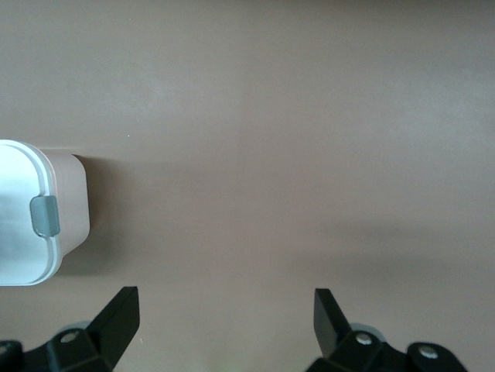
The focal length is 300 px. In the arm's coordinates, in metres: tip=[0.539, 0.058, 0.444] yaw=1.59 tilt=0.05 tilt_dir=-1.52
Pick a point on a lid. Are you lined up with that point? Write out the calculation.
Lid: at (29, 226)
Going straight down, the gripper lands at: (253, 191)
Error right in the picture ≈ -0.342 m
Error up in the picture ≈ -0.032 m
Picture right, in the arm's axes = (cos(yaw), sin(yaw)) = (cos(1.59), sin(1.59)) = (-0.019, 1.000)
Picture up, in the arm's axes = (-sin(yaw), cos(yaw)) = (-1.000, -0.019)
Move = error right × picture right + error up × picture up = -0.342 × (-0.019, 1.000) + (-0.032) × (-1.000, -0.019) = (0.038, -0.341) m
Target = tip + move = (0.539, 0.058) + (0.038, -0.341) = (0.577, -0.283) m
Length of the move = √(0.038² + (-0.341)²) = 0.343 m
Lined up (within 0.02 m)? 0.343 ≥ 0.02, so no
